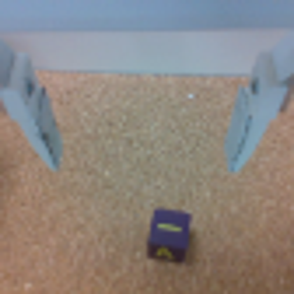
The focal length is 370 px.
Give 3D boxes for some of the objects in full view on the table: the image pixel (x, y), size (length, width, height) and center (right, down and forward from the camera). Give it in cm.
1. purple cube: [169, 229], [3.6, 3.4, 3.6], [2.1, 8.2, 33.5] cm

